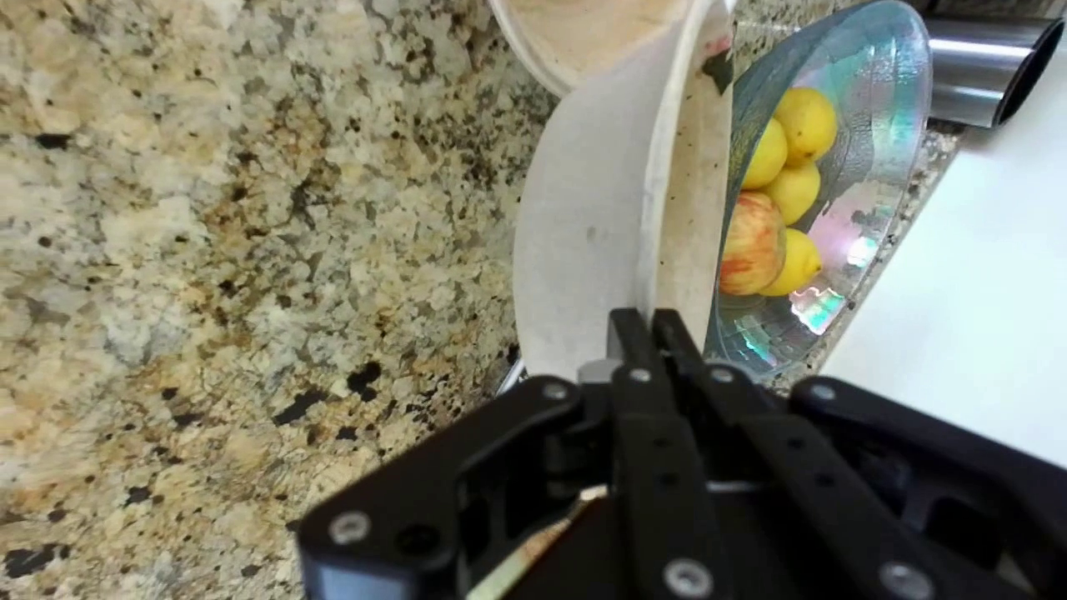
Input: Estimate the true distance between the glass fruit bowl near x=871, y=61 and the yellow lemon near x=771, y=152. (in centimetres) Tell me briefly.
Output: Close to 12.2 centimetres.
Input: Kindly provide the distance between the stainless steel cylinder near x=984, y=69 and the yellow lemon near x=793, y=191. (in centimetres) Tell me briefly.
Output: About 19.3 centimetres, straight-line.
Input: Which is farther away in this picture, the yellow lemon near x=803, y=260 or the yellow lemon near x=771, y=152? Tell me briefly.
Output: Probably the yellow lemon near x=803, y=260.
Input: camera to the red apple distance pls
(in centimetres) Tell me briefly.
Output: It's 47.7 centimetres away.
